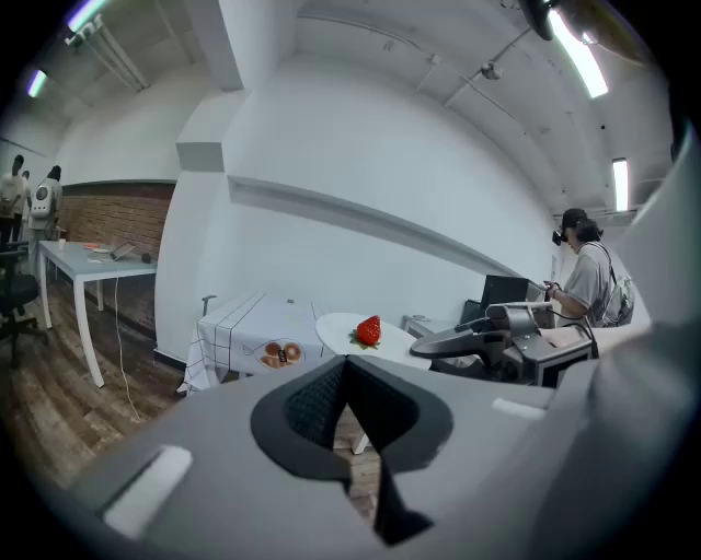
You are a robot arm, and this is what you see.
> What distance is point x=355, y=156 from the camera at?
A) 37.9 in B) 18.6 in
A
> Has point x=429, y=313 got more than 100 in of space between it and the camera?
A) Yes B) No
B
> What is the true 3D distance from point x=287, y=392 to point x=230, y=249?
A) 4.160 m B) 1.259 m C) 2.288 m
B
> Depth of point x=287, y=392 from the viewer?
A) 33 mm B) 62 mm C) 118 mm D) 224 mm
B
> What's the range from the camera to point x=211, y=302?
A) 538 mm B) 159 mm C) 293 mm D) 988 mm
D
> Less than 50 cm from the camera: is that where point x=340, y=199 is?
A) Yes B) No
B
